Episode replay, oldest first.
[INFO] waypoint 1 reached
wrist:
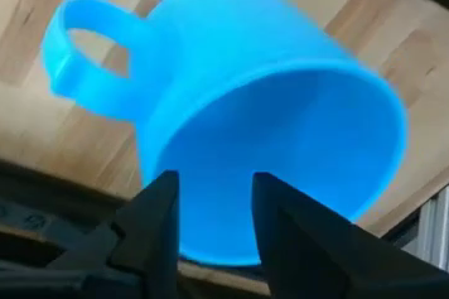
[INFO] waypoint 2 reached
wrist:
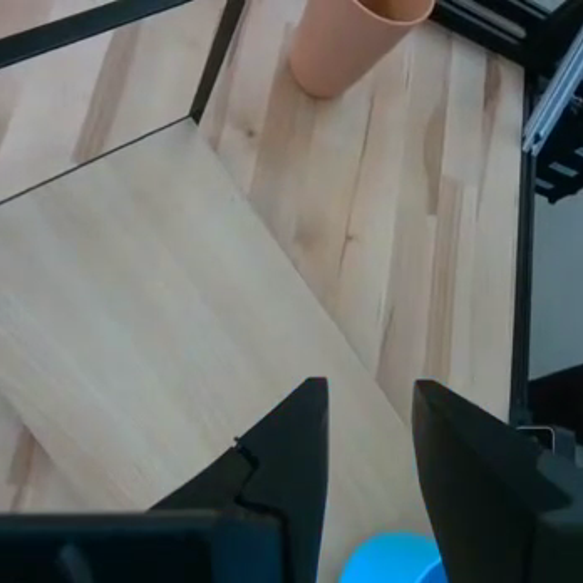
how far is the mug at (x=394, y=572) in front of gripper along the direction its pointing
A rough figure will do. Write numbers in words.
Fourteen centimetres
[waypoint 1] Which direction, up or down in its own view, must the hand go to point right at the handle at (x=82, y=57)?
Up
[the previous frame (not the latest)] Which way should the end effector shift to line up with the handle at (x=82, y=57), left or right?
Left
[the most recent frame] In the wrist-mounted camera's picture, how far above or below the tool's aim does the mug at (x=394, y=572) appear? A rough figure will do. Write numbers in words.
Down: nineteen centimetres
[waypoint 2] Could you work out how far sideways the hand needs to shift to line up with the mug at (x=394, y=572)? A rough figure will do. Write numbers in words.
Right: three centimetres
